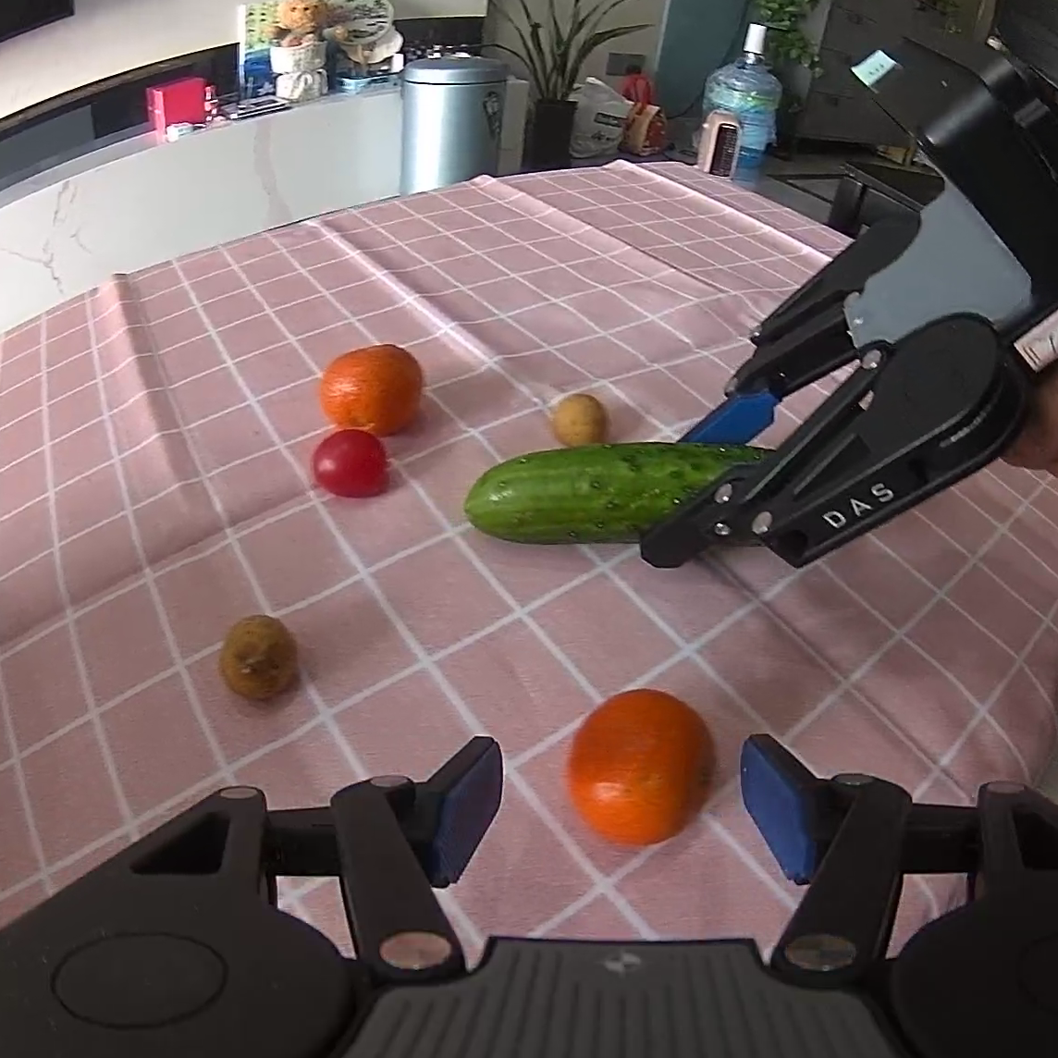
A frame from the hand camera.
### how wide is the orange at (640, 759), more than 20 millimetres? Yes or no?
Yes.

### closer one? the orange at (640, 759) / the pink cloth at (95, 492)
The orange.

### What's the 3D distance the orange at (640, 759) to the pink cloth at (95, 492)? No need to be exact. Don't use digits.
Two hundred seventy-two millimetres.

